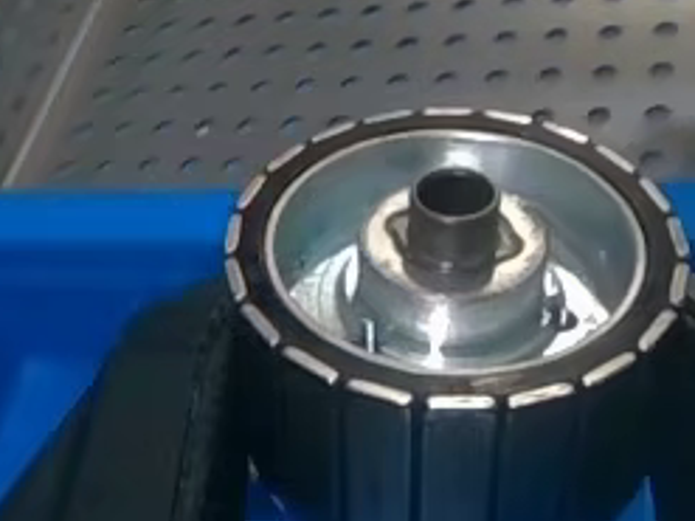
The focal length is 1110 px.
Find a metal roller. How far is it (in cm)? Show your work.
Pixel: (460, 283)
Opposite edges: (243, 342), (659, 342)
Size in the image = 659 - 243 = 416 px
Real size ≈ 3.2 cm
Distance = focal length * real size / size in the image = 1110 * 3.2 / 416 = 8.5 cm
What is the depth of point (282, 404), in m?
0.088
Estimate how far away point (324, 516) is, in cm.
9.3
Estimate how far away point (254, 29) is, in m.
0.360
